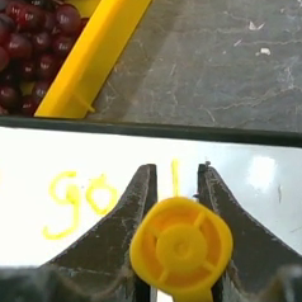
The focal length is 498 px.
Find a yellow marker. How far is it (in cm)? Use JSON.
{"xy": [182, 251], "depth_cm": 8.1}
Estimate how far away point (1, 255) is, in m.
0.258
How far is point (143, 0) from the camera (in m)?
0.409
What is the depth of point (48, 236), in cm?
24.7
